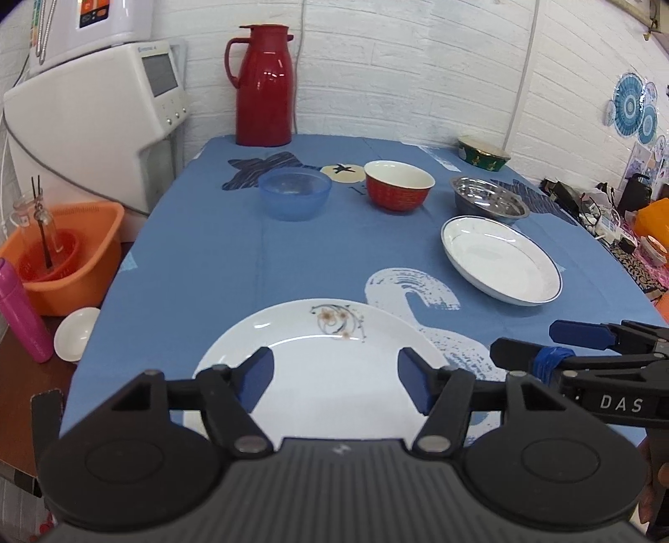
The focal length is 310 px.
Taking depth into account, the spot at (491, 403) and the spot at (96, 260) are 55.8 cm apart.
Between the spot at (576, 366) and the spot at (241, 27), the nearer to the camera turns out to be the spot at (576, 366).
From where the picture was taken, the spot at (491, 403) is about 8.8 cm away.
The depth of the spot at (420, 203) is 44.8 cm.
The camera sees the spot at (155, 238) at a depth of 34.2 cm.
The distance between the lens and the spot at (463, 409) is 7.4 cm.
The spot at (96, 260) has a depth from the camera of 39.5 cm.
